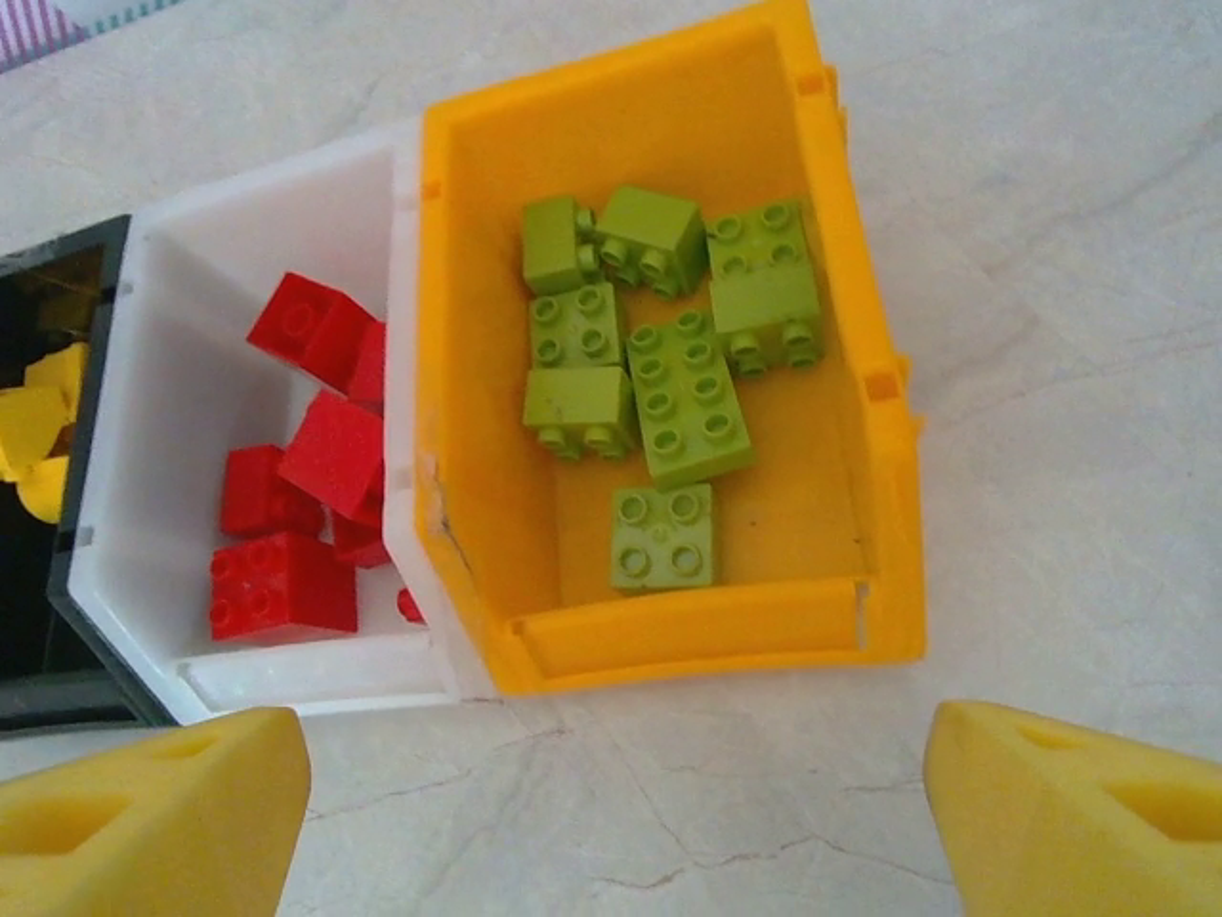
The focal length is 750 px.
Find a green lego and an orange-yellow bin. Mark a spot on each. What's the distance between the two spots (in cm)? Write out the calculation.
Green lego: at (694, 428), depth ≈ 22.9 cm
Orange-yellow bin: at (718, 113), depth ≈ 22.8 cm
Difference across the image ≈ 9.7 cm
Depth difference = 22.9 - 22.8 = 0.1 cm
Straight-line distance = √(difference across the image² + depth difference²) = √(9.7² + 0.1²) = 9.7 cm
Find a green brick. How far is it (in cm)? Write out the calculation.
Location: (579, 409)
Edges: (523, 415), (632, 411)
Apparent span = √((632 - 523)² + (415 - 411)²) = 109 px
Physical span ≈ 3.5 cm
Depth = focal length × physical span / apparent span = 750 × 3.5 / 109 = 24.1 cm
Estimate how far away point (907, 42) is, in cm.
28.0
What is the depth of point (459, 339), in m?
0.21
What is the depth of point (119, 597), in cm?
23.0
